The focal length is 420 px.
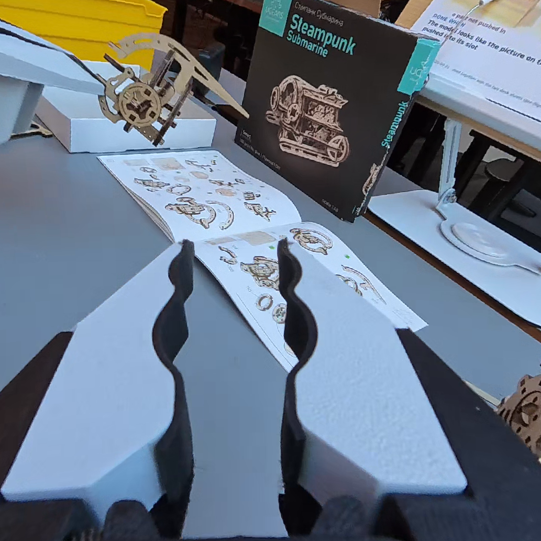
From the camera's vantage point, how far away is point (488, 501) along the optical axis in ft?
0.21

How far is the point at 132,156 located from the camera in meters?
0.42

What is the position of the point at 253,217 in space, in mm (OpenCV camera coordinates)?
(-17, -47, 378)

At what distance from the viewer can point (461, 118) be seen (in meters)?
0.40

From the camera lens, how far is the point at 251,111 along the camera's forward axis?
0.50 m

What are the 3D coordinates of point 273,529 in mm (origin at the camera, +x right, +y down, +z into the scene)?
(0, 112, 180)

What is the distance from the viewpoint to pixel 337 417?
0.07 meters

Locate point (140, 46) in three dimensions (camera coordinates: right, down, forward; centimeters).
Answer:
(-7.1, -12.1, 22.5)

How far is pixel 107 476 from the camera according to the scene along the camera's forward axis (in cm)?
6.2

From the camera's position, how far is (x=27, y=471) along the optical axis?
6.2 centimetres

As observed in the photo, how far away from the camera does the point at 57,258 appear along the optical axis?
0.888ft

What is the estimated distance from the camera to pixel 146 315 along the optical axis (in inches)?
3.78
